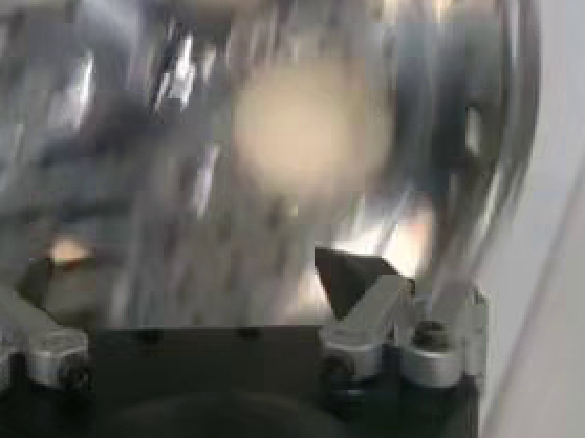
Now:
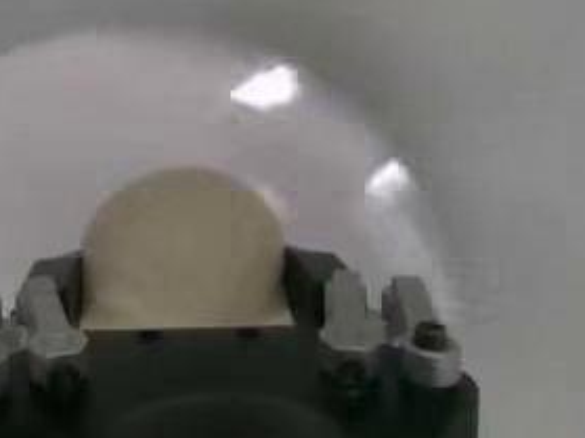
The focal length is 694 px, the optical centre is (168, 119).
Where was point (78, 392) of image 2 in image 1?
on the gripper
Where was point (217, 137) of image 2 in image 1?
out of view
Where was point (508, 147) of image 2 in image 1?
out of view
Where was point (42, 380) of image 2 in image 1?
on the gripper
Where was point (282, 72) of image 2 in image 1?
out of view
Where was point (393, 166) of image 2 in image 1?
out of view
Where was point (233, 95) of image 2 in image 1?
out of view
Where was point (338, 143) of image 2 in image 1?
out of view
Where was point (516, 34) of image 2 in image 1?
hidden
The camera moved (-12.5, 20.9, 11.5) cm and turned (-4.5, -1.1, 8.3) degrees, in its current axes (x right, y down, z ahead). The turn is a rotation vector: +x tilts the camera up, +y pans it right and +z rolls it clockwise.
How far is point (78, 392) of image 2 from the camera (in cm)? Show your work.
Same point in image 1: it moves with the camera, so can't triangulate
Estimated depth ≈ 14.6 cm
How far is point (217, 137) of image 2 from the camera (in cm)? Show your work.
Same point in image 1: out of view, so can't triangulate
Estimated depth ≈ 33.3 cm
